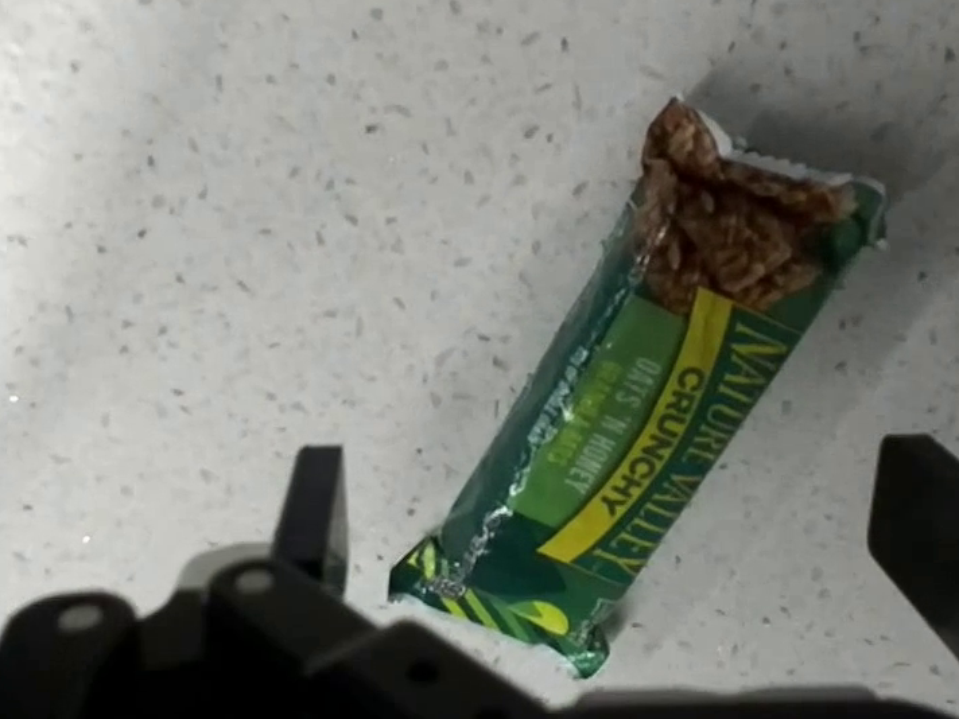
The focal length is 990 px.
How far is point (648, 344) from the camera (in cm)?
18.3
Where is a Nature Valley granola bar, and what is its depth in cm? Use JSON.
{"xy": [647, 420], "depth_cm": 18.7}
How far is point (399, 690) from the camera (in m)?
0.091
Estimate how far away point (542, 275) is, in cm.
20.7
